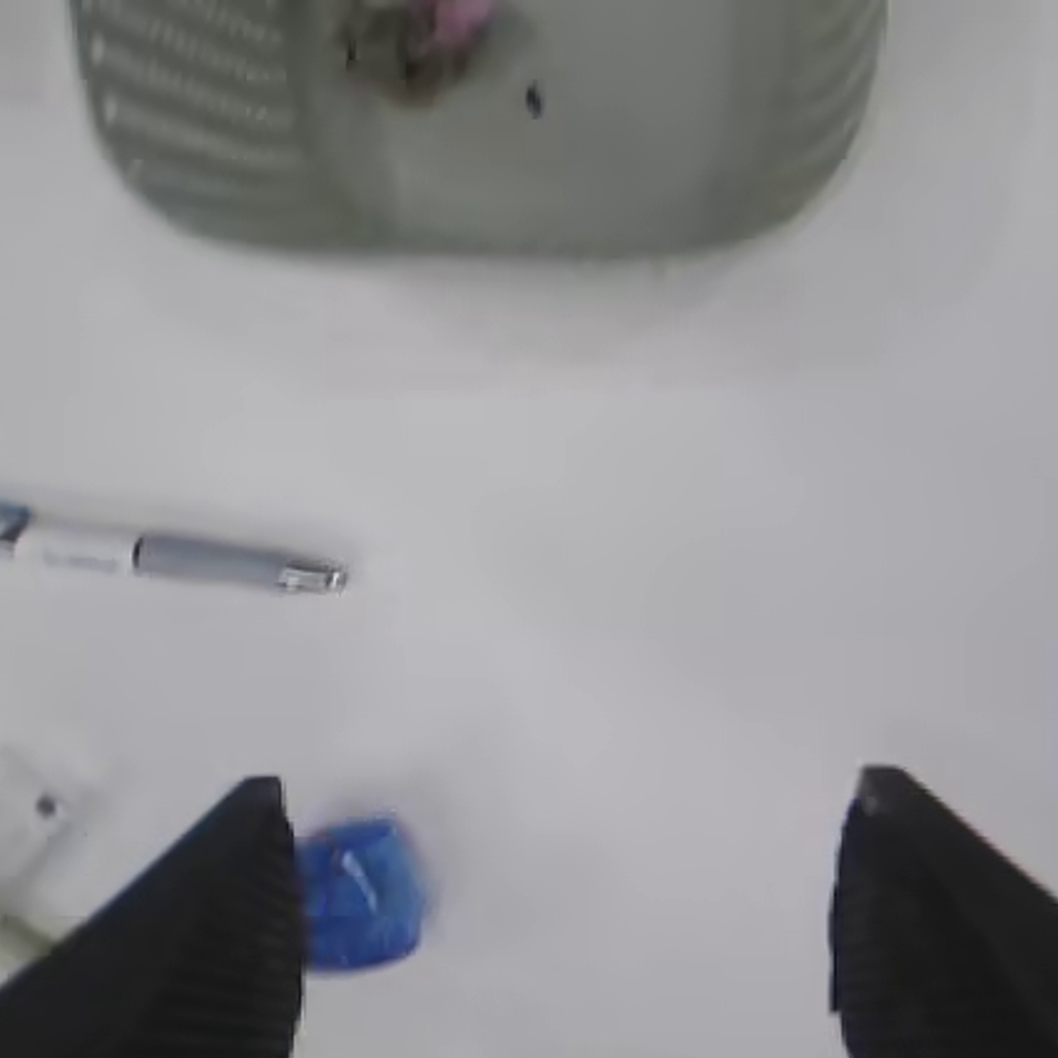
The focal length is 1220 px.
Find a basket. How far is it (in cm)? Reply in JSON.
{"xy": [494, 128], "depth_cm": 31.7}
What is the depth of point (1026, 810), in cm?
31.5
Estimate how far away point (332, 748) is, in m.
0.337
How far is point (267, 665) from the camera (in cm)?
33.7
